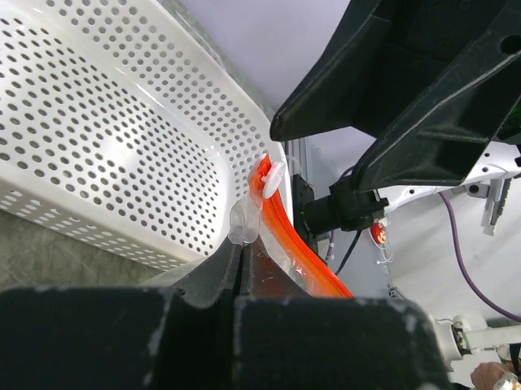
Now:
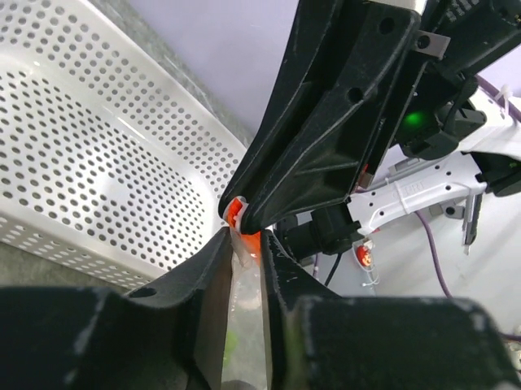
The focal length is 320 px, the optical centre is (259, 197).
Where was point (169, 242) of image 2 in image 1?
[182, 213]
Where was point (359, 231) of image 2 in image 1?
[385, 208]
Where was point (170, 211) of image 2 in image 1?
[183, 180]
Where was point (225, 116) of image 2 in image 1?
[241, 81]
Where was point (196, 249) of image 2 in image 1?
[210, 222]
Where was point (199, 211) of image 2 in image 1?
[213, 181]
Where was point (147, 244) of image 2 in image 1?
[158, 215]
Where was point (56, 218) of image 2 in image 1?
[59, 185]
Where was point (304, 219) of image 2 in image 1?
[322, 194]
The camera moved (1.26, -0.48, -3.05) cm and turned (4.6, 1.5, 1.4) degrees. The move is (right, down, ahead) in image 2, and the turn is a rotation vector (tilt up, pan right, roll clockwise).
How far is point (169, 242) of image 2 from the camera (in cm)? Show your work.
Same point in image 1: (182, 213)
Lens distortion: small
Corrected for the turn = (182, 213) rotated by (-4.6, -1.5, -1.4) degrees = (173, 241)
Parallax in x = 173 - 169 = 4 px, too small to triangulate
Depth ~ 37.5 cm
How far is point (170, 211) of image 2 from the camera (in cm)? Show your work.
Same point in image 1: (183, 180)
Lens distortion: small
Corrected for the turn = (183, 180) rotated by (-4.6, -1.5, -1.4) degrees = (174, 208)
Parallax in x = 174 - 170 = 4 px, too small to triangulate
Depth ~ 39.6 cm
